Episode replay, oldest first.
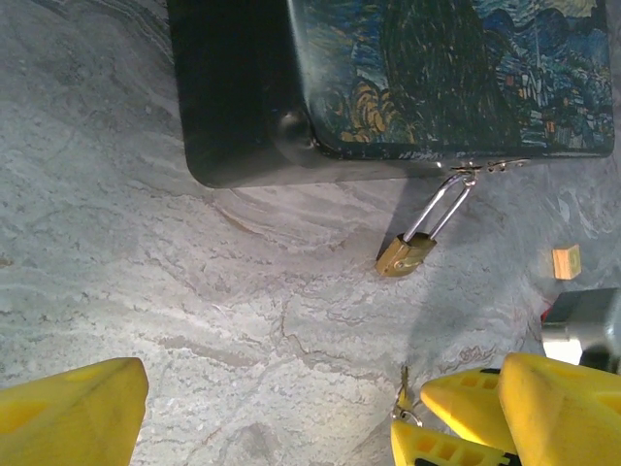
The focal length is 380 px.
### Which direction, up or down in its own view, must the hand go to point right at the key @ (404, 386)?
down

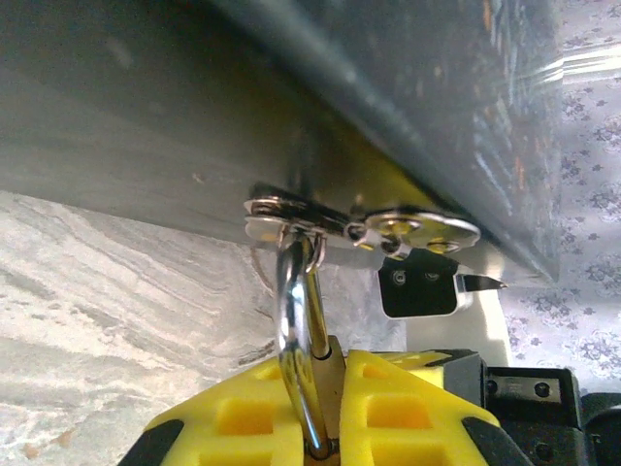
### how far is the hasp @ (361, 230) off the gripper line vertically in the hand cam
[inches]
up: 1.7 in

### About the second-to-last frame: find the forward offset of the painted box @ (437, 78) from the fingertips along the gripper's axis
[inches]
2.6 in

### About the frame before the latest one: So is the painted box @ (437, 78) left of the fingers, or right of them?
right

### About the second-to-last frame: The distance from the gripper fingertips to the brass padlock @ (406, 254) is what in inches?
5.1 in

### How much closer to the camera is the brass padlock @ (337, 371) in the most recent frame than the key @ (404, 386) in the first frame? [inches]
6.3 in

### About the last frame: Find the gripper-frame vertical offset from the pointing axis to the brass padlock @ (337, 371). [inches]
up: 0.4 in

